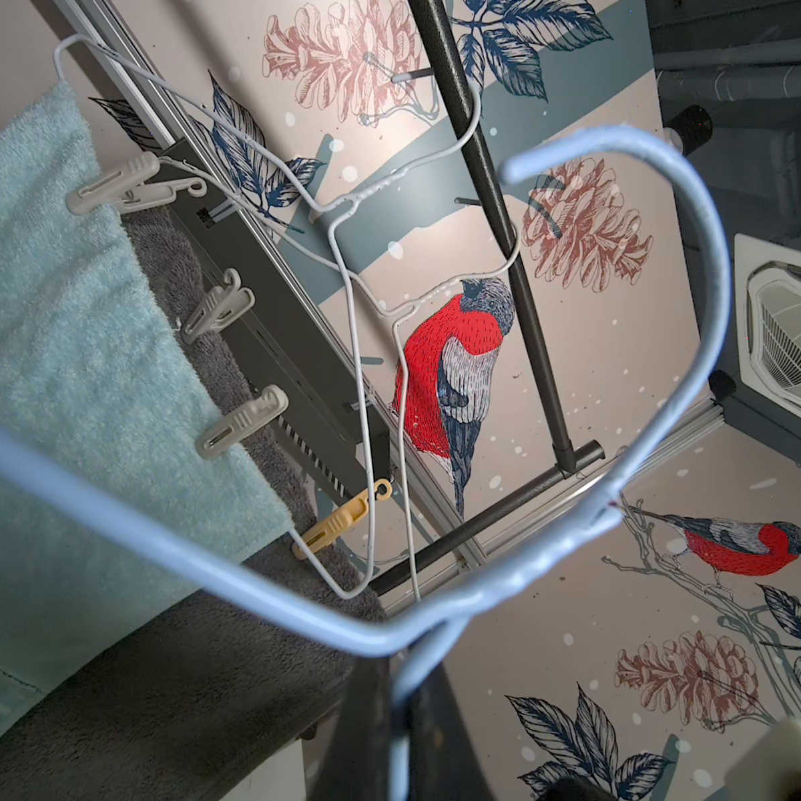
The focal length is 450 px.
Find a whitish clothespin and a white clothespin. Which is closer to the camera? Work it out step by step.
Whitish clothespin: pixel (256, 412), depth ~ 23.3 cm
White clothespin: pixel (118, 187), depth ~ 26.4 cm
Compare the depths: 23.3 < 26.4
Answer: whitish clothespin
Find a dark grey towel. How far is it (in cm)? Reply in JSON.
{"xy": [189, 702], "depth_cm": 28.8}
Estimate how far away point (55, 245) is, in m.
0.265
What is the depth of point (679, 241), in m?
0.698
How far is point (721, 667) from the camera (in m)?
0.595
